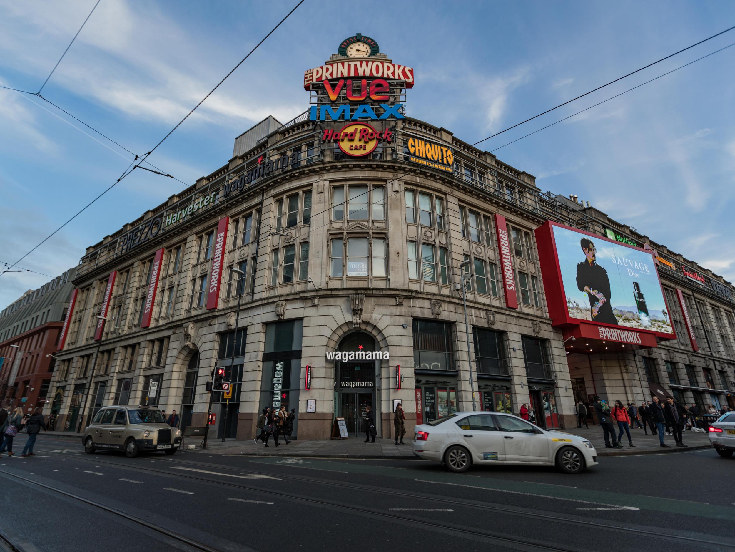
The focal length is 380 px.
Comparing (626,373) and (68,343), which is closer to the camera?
(626,373)

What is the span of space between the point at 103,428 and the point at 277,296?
10.9 m

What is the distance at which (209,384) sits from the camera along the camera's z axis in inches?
762

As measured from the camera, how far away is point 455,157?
30094 mm

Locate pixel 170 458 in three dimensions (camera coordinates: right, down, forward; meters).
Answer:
(-7.44, 6.89, 14.30)

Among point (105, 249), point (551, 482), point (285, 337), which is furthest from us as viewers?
point (105, 249)

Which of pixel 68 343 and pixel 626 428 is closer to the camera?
pixel 626 428

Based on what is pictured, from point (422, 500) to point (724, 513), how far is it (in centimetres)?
484

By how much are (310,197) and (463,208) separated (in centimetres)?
1146

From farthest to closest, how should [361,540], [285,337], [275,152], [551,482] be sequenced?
1. [275,152]
2. [285,337]
3. [551,482]
4. [361,540]

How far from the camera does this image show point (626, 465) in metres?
11.6

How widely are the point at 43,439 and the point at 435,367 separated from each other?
28.2 m

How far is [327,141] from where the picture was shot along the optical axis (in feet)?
84.4

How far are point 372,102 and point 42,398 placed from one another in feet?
199

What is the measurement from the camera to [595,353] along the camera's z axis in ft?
113

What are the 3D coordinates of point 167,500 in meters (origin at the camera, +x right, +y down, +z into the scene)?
(-3.71, 4.16, 7.02)

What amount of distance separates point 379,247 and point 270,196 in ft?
30.3

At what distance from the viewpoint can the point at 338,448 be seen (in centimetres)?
1680

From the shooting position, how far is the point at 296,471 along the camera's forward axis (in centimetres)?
1072

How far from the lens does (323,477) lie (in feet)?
31.6

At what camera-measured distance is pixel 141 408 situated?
16188mm

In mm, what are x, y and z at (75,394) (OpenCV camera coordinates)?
(-31347, 12640, 40594)
